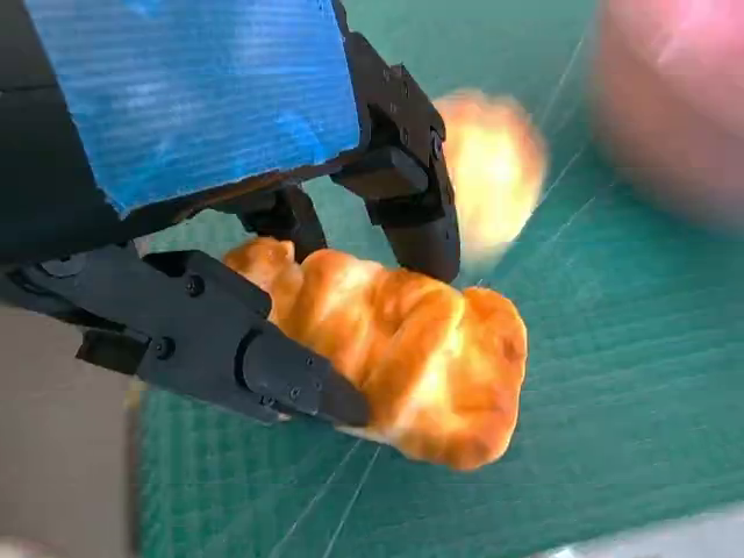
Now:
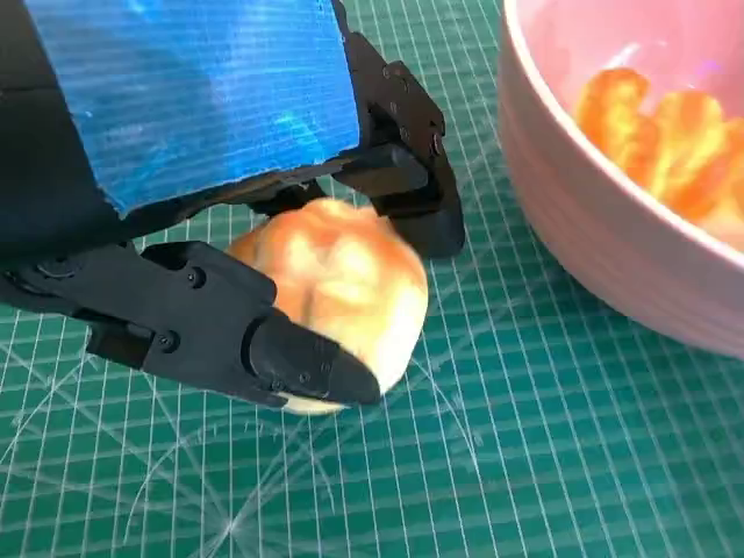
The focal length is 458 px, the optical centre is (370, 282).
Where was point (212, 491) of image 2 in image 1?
hidden
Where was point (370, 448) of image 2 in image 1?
hidden
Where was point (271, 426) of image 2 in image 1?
hidden
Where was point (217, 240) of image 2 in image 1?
hidden
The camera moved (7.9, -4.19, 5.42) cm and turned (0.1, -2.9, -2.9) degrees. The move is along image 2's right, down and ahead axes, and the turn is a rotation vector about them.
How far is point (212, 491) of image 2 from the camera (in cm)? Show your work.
Same point in image 1: hidden, so can't triangulate
Depth ~ 16.5 cm
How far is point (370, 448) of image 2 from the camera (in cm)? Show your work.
Same point in image 1: hidden, so can't triangulate
Depth ~ 17.4 cm
